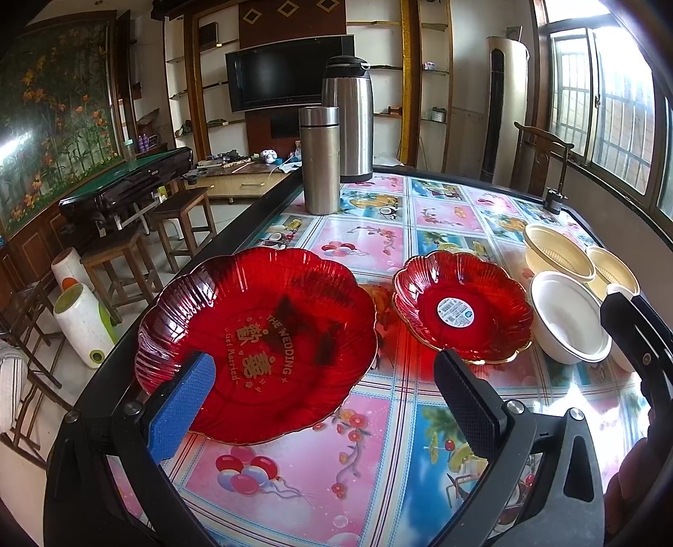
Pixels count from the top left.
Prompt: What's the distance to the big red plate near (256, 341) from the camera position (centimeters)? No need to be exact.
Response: I'd say 23 centimeters.

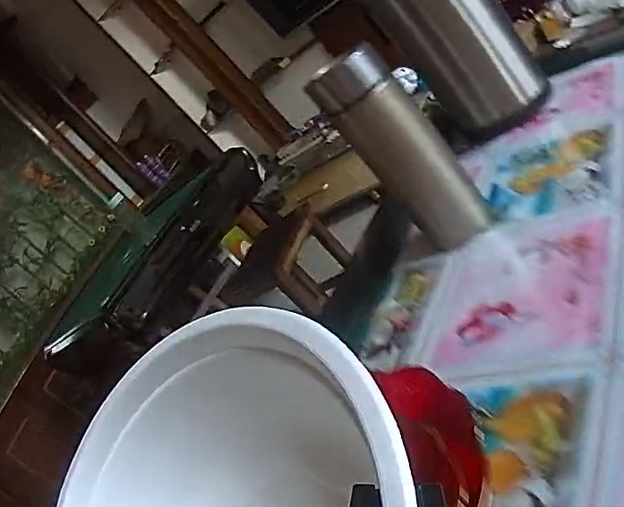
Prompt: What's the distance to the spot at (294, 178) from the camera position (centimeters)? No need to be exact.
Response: I'd say 215 centimeters.

